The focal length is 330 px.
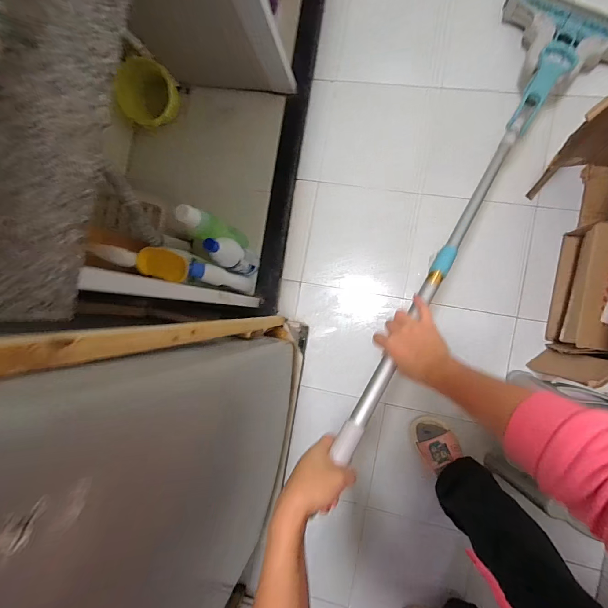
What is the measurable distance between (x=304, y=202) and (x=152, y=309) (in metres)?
0.514

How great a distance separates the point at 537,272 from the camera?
83.8 centimetres

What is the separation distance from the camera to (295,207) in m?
0.980

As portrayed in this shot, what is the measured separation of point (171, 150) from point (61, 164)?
0.794m

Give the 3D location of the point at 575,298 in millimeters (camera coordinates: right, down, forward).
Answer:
(620, -11, 717)

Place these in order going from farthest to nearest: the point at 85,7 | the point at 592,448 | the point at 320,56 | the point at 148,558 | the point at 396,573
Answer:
the point at 320,56
the point at 396,573
the point at 148,558
the point at 85,7
the point at 592,448

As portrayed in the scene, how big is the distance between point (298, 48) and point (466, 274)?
0.806 m

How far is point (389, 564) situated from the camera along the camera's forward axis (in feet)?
2.929

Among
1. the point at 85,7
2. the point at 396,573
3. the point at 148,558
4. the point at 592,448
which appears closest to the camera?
the point at 592,448

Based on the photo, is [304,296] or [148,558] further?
[304,296]

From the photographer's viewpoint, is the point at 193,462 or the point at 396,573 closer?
the point at 193,462

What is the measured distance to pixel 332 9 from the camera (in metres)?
0.983

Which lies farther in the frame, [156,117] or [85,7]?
[156,117]

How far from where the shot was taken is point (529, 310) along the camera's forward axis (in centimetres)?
83.1

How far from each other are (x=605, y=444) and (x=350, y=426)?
0.265 meters

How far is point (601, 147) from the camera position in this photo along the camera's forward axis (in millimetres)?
718

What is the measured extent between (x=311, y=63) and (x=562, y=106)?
2.268ft

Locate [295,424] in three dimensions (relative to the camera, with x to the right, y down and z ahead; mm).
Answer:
(-21, 353, 961)

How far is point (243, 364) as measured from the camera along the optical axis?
0.629 metres

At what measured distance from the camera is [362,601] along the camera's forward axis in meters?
0.895

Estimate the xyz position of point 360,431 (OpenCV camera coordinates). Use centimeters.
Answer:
(7.5, 17.0, 43.1)

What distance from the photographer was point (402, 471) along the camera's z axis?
0.892 metres

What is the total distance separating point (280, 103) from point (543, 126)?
71.0cm
